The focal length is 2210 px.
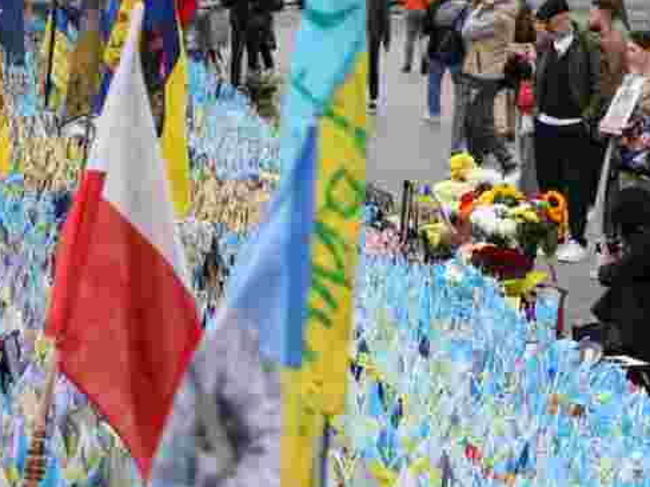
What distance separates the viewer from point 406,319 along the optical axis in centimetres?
861

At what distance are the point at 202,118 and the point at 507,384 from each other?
26.5 feet

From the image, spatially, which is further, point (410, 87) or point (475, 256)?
point (410, 87)

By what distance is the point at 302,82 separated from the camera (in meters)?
4.27

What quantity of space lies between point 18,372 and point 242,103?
36.4ft

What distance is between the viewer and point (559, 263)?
51.8 feet

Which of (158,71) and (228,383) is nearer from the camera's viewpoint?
(228,383)

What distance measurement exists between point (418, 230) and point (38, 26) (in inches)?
538

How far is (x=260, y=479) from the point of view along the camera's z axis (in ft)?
11.7

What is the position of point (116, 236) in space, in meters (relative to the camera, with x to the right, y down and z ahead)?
(-0.43, -0.01, 4.58)

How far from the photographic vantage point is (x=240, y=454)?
357 cm

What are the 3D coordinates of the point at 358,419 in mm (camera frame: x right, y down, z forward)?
(100, 526, 6584)

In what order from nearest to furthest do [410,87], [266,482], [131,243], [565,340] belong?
1. [266,482]
2. [131,243]
3. [565,340]
4. [410,87]

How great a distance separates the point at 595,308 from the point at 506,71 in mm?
6981

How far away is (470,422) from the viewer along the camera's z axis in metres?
7.01

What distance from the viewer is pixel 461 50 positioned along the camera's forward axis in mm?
21794

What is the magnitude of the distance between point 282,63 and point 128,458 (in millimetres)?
26835

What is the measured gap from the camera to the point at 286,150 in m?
4.31

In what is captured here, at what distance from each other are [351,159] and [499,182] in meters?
7.52

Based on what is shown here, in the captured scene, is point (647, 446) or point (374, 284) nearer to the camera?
point (647, 446)

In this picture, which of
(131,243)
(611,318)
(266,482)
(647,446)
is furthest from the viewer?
(611,318)

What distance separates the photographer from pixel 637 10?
43946 mm

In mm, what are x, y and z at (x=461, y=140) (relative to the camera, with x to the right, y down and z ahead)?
(1252, -945, 20328)
